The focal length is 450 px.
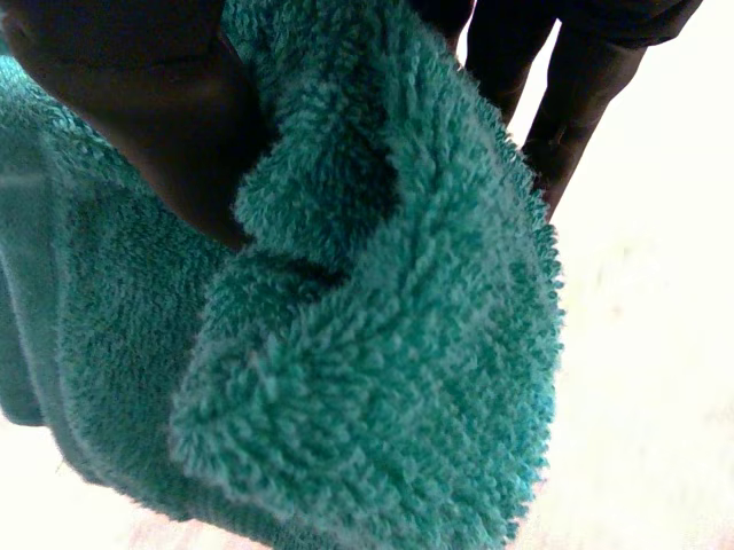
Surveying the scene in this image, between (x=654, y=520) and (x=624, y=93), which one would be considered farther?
(x=624, y=93)

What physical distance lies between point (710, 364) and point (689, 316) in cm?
5.4

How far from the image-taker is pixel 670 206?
0.53 m

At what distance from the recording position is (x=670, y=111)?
22.55 inches

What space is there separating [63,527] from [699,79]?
0.87 meters

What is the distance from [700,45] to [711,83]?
6.1 cm

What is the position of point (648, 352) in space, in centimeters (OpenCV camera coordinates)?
(30.5, 8.7, 47.9)

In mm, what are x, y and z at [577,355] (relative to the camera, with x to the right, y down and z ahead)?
(225, 89, 472)

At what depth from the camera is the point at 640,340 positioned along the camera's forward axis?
1.581 ft

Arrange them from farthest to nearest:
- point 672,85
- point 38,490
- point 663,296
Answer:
point 672,85 → point 663,296 → point 38,490

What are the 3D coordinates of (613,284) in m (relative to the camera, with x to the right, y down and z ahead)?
(0.277, 0.015, 0.498)

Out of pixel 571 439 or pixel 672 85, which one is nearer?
pixel 571 439

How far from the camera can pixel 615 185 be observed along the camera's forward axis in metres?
0.54

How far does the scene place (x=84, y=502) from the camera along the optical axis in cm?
40.2

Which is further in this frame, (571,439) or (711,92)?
(711,92)

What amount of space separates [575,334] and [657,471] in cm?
15.2

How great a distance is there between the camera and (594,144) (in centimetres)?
55.0

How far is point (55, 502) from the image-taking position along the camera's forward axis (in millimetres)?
401

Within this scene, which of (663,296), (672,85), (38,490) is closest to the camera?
(38,490)

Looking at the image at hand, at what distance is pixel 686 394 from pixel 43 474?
63.5 centimetres

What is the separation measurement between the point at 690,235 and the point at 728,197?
0.08 m

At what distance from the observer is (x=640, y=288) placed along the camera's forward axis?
1.639 ft

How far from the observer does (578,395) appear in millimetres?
461
